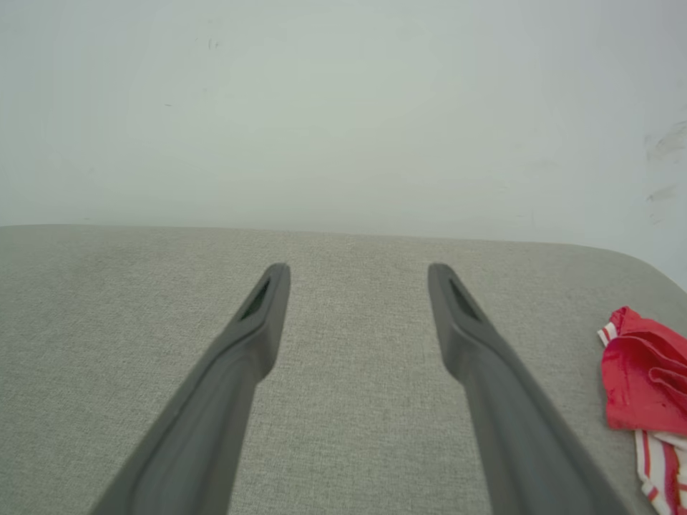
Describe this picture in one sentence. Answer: Two grey gripper fingers, open and empty, reach over a grey fabric-like surface with a pale wall behind it and crumpled red and striped cloth at the right edge.
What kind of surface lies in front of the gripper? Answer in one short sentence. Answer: It is a plain grey surface that looks like fabric.
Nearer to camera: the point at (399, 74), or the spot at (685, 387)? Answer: Pretty sure it's the spot at (685, 387).
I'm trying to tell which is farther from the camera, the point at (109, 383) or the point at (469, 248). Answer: My answer is the point at (469, 248).
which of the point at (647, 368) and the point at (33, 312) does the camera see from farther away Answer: the point at (33, 312)
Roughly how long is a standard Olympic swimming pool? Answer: 50 metres
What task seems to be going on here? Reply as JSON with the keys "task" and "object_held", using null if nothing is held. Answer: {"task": "possibly handling or folding cloth, though it has not clearly begun", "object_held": null}
